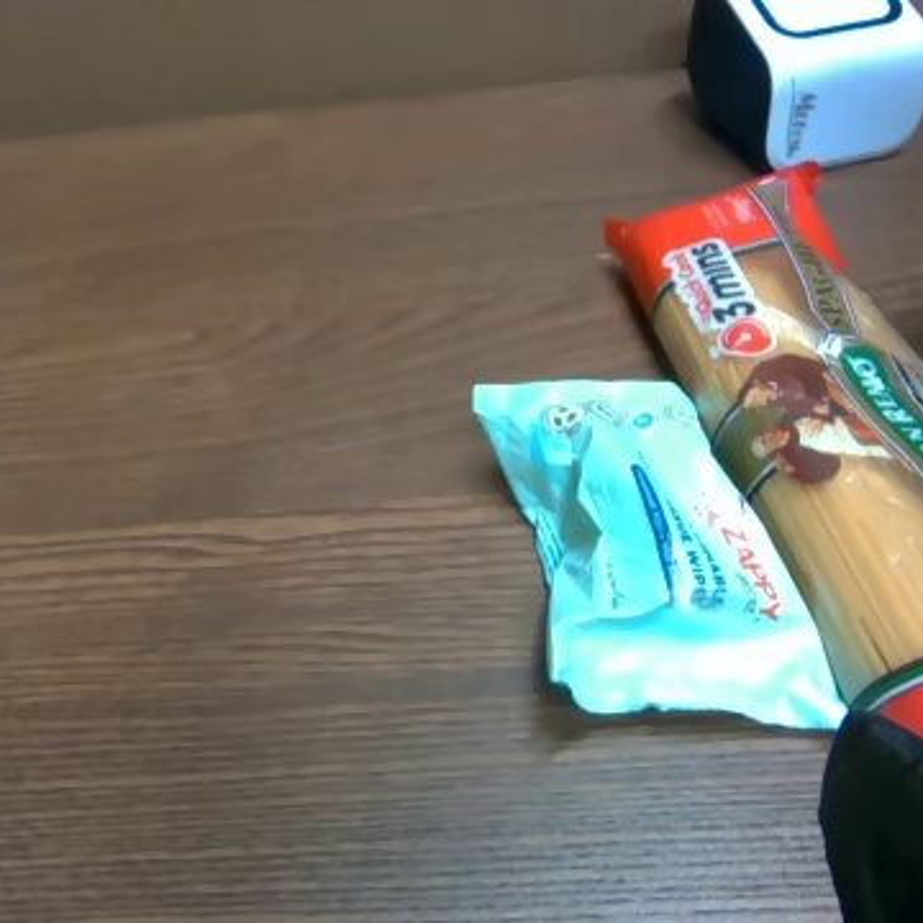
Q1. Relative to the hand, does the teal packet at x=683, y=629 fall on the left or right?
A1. right

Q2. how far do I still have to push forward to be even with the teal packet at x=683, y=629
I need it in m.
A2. 0.118

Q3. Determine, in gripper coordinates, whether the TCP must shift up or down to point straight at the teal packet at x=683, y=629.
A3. down

